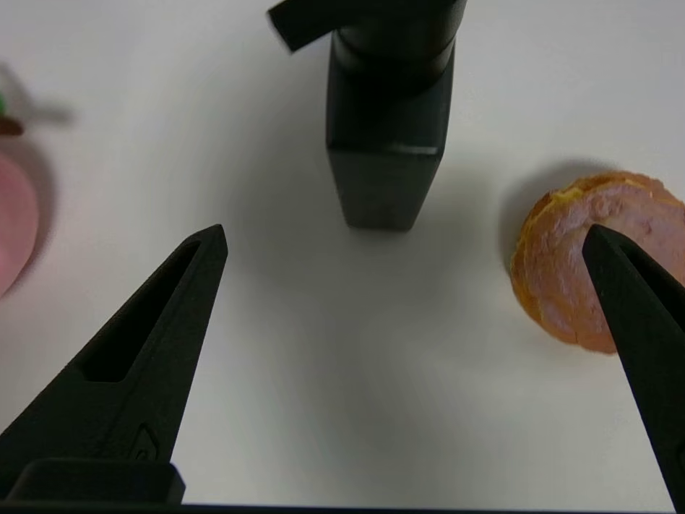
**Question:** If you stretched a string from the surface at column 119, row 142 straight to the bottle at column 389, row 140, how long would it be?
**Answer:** 179 mm

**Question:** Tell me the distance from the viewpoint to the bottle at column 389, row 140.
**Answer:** 127 mm

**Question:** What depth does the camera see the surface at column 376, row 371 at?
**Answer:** 220 mm

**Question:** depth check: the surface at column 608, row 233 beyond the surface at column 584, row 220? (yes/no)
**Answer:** no

